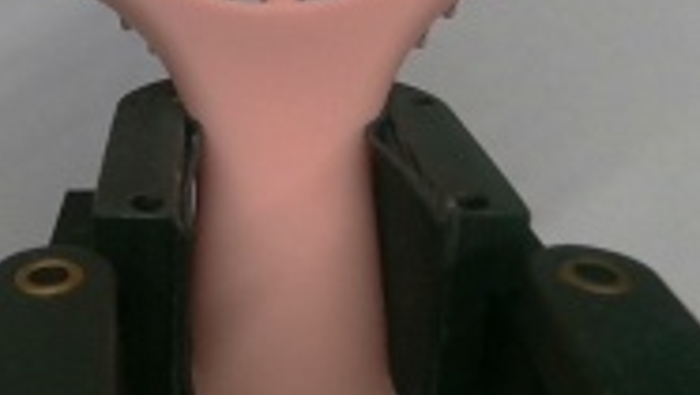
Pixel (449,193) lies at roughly 7 cm from the camera.
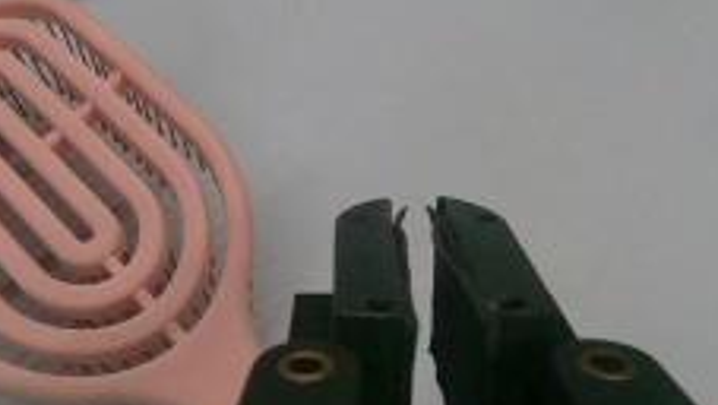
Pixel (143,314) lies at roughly 14 cm from the camera.
